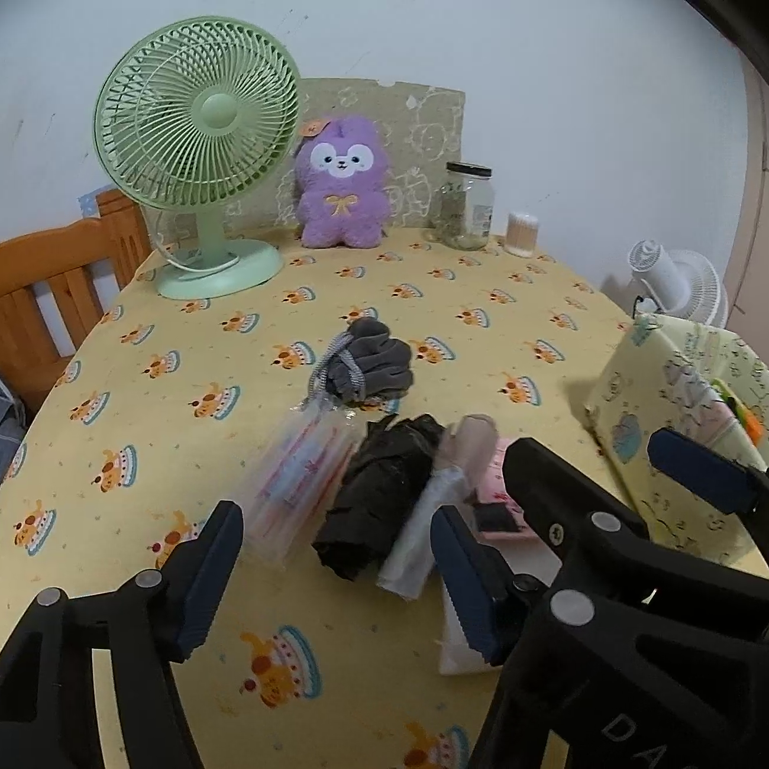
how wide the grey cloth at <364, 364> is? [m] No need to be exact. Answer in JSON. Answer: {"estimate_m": 0.06}
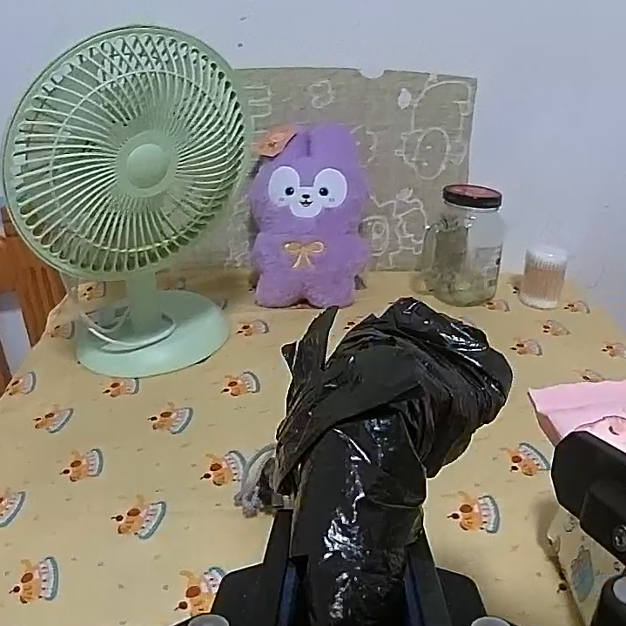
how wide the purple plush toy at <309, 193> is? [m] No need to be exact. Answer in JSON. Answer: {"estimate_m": 0.13}
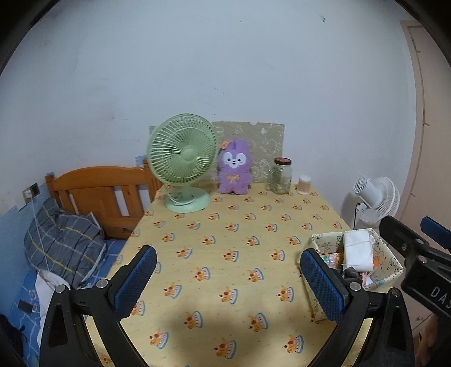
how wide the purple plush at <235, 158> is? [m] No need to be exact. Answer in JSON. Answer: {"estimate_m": 0.13}
